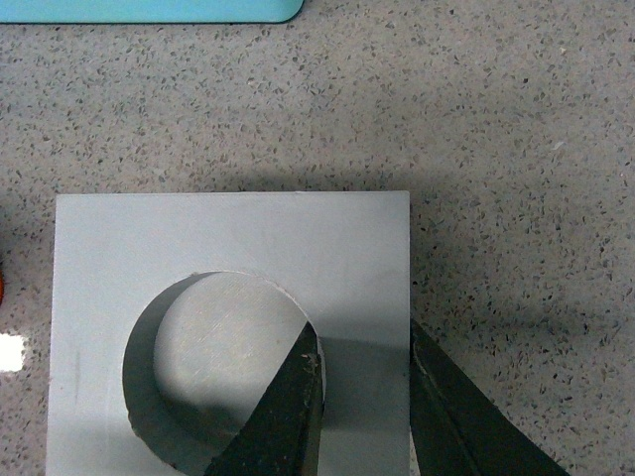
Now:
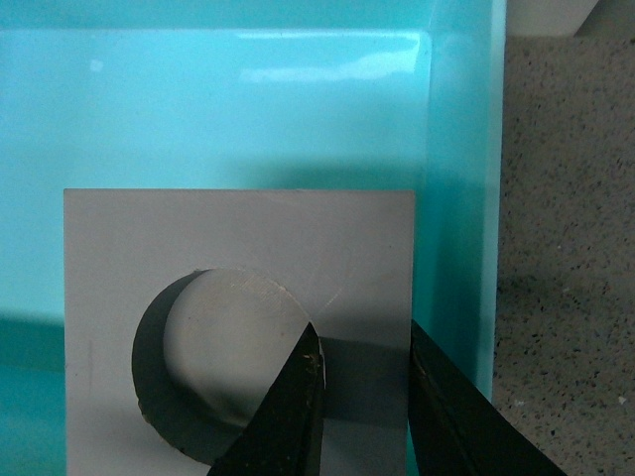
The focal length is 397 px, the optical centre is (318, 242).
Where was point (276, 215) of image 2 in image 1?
moved
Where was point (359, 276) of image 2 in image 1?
moved
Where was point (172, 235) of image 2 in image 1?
moved
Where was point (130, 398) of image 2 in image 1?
moved
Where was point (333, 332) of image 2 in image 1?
moved
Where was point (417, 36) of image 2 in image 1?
out of view
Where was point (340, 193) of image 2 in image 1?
moved
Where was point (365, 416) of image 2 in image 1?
moved
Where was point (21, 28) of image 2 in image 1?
out of view
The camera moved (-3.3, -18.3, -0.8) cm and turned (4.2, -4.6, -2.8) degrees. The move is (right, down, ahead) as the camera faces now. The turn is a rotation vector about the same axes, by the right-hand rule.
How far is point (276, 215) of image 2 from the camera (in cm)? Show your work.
In image 1: it moved, so can't triangulate
Depth by eye ≈ 9.2 cm
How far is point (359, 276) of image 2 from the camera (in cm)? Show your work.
In image 1: it moved, so can't triangulate
Depth by eye ≈ 8.9 cm
